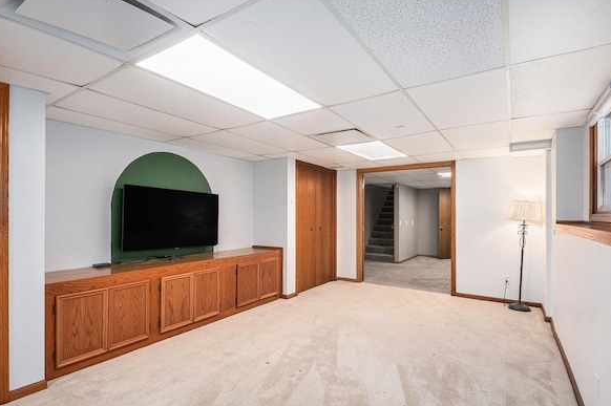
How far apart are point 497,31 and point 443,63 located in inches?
14.6

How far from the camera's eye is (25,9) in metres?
1.58

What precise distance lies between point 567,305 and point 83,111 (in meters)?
4.82

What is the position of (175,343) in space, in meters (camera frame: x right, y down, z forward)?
(-1.39, 1.51, 3.47)

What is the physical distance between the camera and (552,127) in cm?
347

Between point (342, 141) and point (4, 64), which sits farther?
point (342, 141)

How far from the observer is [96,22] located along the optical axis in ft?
5.52

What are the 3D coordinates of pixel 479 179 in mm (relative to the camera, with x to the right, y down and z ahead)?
(2877, -378, 5386)

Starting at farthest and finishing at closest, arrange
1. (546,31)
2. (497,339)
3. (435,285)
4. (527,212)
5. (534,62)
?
(435,285) > (527,212) > (497,339) > (534,62) > (546,31)

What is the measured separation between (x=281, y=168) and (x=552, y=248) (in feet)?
12.8

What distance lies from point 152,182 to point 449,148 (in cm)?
399

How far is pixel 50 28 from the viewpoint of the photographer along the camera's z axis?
1.75m

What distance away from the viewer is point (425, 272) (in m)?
7.68

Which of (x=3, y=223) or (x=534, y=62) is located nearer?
(x=534, y=62)

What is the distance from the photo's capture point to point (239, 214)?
548cm

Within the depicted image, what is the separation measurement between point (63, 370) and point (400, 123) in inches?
150

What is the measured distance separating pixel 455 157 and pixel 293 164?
104 inches

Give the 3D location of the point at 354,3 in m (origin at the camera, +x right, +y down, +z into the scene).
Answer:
(0.22, -0.90, 1.49)

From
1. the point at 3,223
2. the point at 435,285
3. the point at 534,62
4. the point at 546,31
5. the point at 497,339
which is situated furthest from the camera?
the point at 435,285

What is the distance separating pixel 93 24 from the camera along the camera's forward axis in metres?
1.70

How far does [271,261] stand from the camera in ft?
16.8

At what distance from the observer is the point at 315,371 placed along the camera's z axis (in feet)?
9.20

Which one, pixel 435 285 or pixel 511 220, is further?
pixel 435 285
